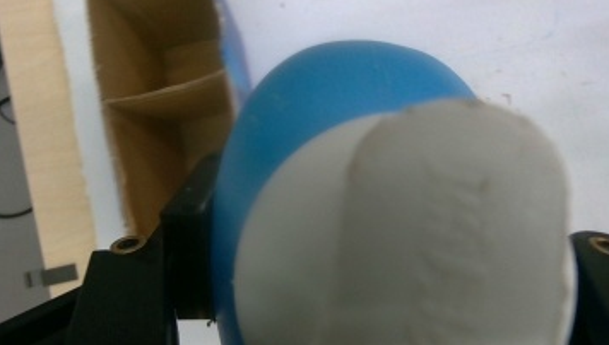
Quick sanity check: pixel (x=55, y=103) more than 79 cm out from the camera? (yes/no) No.
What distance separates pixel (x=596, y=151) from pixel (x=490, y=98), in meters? About 0.140 m.
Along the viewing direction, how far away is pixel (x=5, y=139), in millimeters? About 1054 mm.
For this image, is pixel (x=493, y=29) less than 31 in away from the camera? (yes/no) Yes.
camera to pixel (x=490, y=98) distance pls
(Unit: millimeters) About 436 mm.
